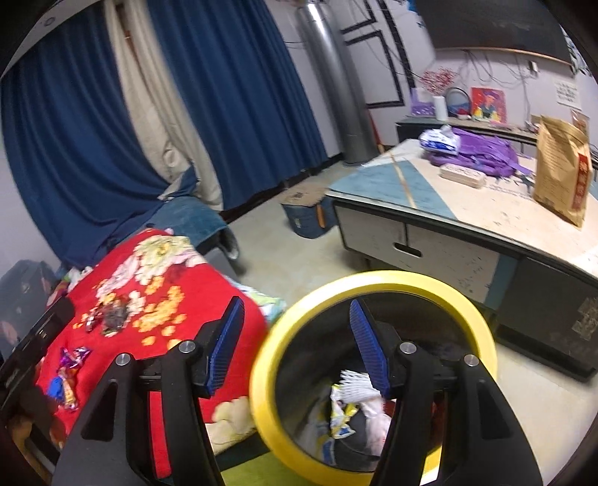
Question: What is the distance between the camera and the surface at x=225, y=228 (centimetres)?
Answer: It's about 106.3 cm away.

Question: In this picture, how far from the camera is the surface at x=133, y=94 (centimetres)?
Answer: The depth is 106.9 cm.

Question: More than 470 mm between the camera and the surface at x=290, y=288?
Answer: yes

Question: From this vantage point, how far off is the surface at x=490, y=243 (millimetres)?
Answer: The surface at x=490, y=243 sits about 390 mm away.

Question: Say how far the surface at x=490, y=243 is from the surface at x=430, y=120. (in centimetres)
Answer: Around 146.1 cm.

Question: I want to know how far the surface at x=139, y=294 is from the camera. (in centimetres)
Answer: Looks like 34.6 cm.

